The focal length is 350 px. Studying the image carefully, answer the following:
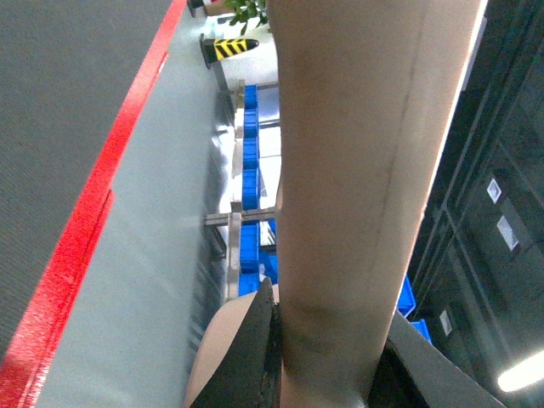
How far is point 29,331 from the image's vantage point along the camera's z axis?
18.5 centimetres

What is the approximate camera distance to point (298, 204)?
0.062m

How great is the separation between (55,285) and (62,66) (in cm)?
15.4

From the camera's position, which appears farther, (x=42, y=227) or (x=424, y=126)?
(x=42, y=227)

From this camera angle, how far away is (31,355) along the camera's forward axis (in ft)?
0.622

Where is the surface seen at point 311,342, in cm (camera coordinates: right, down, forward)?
(0.7, 2.8, 7.4)

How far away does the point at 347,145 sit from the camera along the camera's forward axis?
2.17 inches

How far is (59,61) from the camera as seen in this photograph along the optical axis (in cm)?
23.9

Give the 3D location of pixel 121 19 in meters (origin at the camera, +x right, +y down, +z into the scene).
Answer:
(-0.157, -0.192, 0.336)

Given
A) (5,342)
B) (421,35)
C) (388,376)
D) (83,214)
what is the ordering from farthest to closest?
(83,214) > (5,342) > (388,376) > (421,35)

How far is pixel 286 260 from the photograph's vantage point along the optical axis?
0.218 feet

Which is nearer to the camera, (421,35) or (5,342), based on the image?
(421,35)

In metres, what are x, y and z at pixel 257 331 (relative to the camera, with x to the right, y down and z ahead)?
(-0.005, 0.026, 0.073)

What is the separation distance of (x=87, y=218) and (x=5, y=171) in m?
0.067

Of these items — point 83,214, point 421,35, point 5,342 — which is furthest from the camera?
point 83,214

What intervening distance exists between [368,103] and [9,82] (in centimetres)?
23.1

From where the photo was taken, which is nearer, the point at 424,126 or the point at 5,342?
the point at 424,126

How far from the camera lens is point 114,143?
0.975ft

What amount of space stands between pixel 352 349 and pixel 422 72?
0.177ft

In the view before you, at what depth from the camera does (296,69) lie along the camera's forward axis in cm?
5.2

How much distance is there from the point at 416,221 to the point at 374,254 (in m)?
0.010

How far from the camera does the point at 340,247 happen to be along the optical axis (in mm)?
61

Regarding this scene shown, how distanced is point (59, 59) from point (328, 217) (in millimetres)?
267
